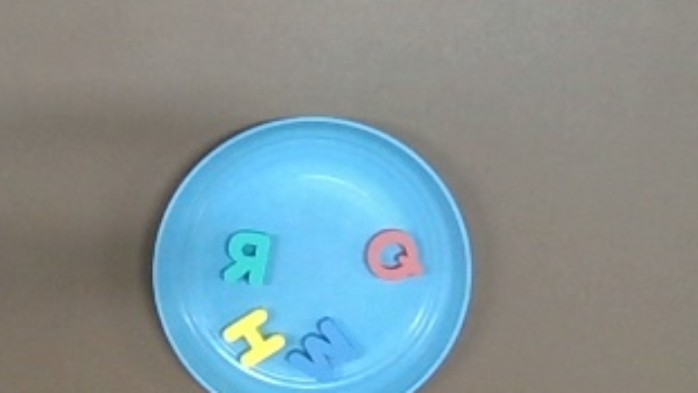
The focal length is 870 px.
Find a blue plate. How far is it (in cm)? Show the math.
Position in the image: (313, 245)
Edge pixels: (153, 271), (470, 271)
Span in the image = 470 - 153 = 317 px
True span ≈ 19.7 cm
Distance = focal length * true span / span in the image = 870 * 19.7 / 317 = 54.1 cm
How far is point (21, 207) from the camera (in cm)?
55.7
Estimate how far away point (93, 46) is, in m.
0.549
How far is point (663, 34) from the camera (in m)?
0.547
